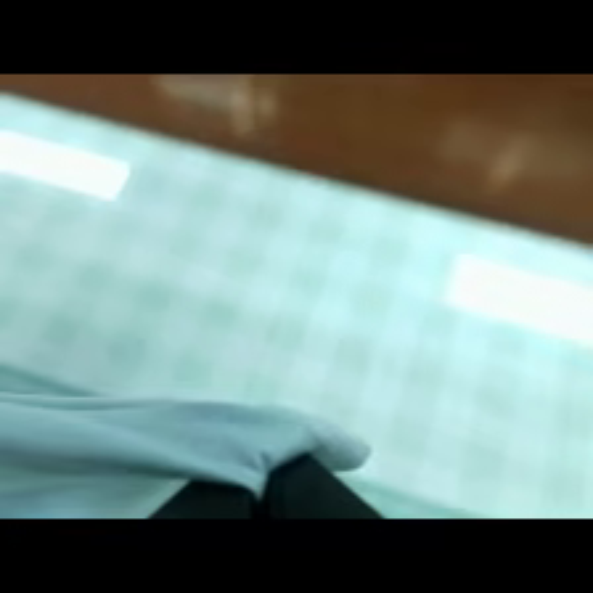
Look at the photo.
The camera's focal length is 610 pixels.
Question: Depth to the spot at (x=520, y=464), please. Use centimetres. Leave out the unit.
Answer: 63.0

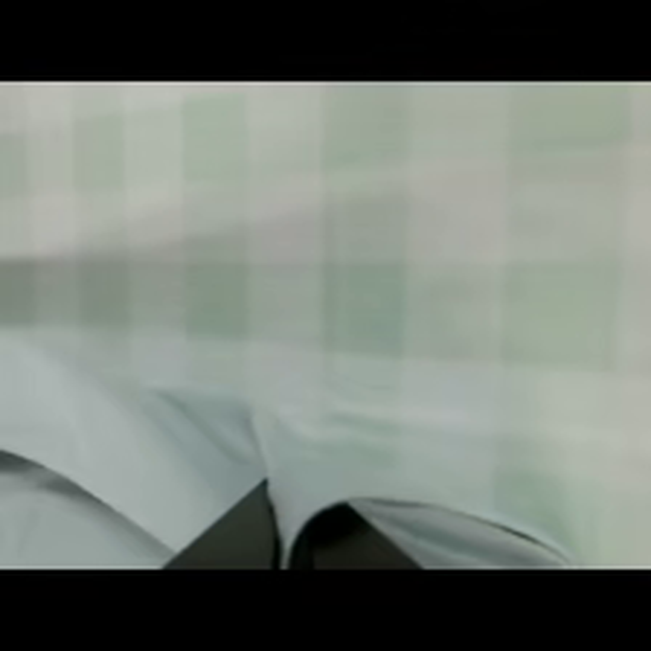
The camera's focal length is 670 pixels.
Question: Depth to the spot at (x=469, y=489), please. Use centimetres. Leave out the unit.
Answer: 26.3

